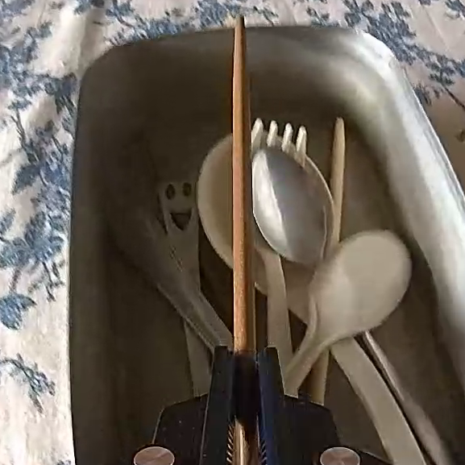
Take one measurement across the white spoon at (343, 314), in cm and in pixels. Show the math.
True size ≈ 2.4 cm
Opposite edges: (310, 283), (362, 333)
Size in pixels = √((362 − 310)² + (333 − 283)²) = 72 px
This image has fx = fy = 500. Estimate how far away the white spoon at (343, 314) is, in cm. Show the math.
Depth = focal length × true size ÷ size in pixels = 500 × 2.4 ÷ 72 = 16.7 cm
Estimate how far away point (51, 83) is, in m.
0.240
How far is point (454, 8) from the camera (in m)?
0.296
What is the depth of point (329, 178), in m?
0.204
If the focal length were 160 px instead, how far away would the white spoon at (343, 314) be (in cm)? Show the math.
Depth = focal length × true size ÷ size in pixels = 160 × 2.4 ÷ 72 = 5.3 cm
